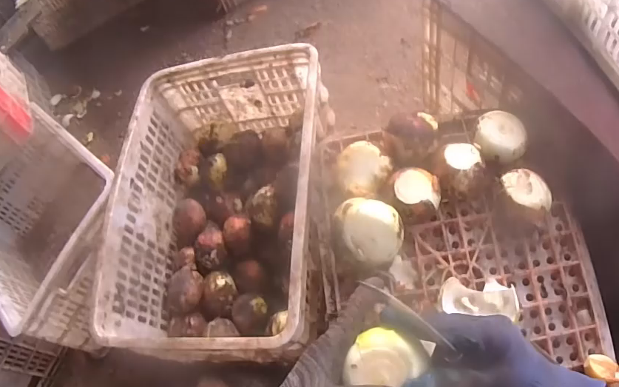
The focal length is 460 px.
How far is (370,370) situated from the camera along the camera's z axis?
0.973 ft

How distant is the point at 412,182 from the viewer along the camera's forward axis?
0.493 metres

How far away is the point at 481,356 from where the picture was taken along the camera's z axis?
273 millimetres

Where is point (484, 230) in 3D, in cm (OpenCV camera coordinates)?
(20.4, 4.0, 50.4)

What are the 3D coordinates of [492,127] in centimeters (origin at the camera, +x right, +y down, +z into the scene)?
(21.4, -8.5, 51.0)

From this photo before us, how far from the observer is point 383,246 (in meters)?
0.471

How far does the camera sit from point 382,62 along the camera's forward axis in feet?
3.010

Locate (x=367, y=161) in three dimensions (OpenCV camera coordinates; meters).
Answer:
(0.065, -0.036, 0.514)

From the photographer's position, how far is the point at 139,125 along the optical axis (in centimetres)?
71.4

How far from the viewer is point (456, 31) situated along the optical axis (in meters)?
0.611

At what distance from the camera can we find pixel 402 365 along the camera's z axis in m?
0.292

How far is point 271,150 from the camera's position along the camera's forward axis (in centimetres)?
76.3
